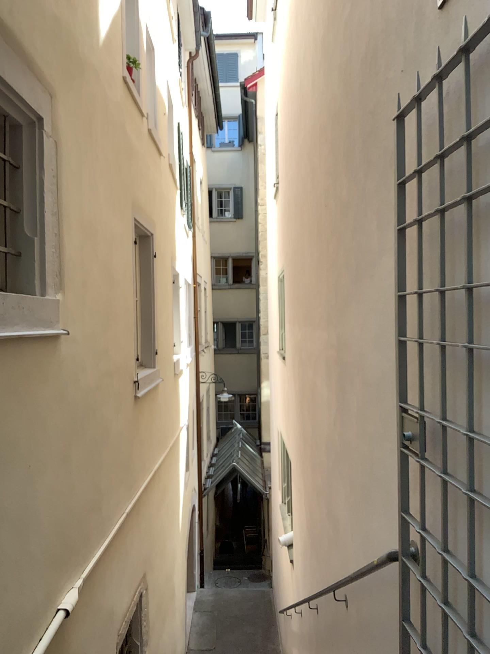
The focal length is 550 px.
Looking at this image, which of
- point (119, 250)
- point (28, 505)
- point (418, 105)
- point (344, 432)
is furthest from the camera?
point (119, 250)

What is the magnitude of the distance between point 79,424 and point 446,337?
2471mm

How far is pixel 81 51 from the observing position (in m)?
3.53

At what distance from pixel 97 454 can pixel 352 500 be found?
5.80 feet

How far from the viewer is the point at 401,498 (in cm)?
191

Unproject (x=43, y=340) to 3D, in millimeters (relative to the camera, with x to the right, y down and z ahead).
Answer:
(-1003, 73, 2732)

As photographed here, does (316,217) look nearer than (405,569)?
No

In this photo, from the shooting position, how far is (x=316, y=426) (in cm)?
408

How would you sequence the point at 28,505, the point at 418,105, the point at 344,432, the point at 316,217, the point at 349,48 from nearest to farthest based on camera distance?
the point at 418,105
the point at 28,505
the point at 349,48
the point at 344,432
the point at 316,217

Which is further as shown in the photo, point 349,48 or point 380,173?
point 349,48

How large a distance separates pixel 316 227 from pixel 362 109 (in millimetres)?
1602

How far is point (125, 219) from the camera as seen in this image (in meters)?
4.75

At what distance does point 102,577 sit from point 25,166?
2.79 metres

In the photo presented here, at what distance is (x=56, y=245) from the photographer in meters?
3.04

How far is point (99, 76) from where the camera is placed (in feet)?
12.9

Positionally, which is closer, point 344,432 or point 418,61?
point 418,61

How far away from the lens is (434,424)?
1.74 meters

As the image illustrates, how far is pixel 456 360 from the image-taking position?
5.03 feet

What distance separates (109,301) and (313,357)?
1632 mm

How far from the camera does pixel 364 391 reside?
2.74 metres

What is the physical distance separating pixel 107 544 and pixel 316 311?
7.59 ft

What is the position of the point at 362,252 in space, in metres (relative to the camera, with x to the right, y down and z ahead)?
(0.59, -0.37, 2.81)

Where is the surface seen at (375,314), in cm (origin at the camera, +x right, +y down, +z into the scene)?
(58, -5, 247)
